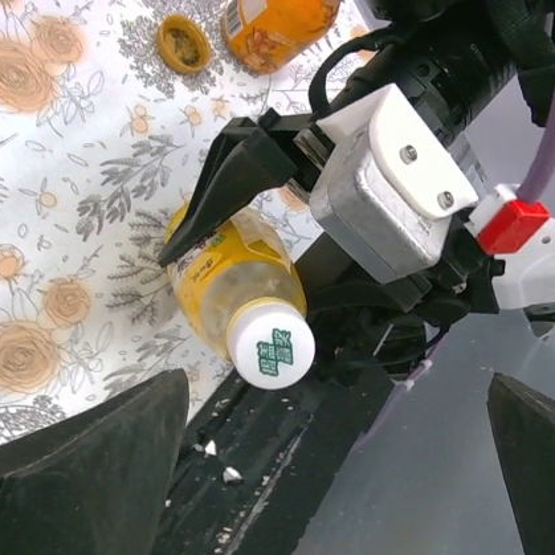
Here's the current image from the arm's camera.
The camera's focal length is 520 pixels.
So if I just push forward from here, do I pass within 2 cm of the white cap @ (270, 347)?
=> No.
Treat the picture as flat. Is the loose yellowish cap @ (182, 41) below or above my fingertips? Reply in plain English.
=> In the picture, the loose yellowish cap @ (182, 41) is above the fingertips.
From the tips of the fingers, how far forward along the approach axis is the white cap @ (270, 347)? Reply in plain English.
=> 2.8 cm.
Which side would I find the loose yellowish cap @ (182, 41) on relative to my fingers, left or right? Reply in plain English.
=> Left!
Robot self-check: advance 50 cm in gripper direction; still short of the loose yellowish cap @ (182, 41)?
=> No.
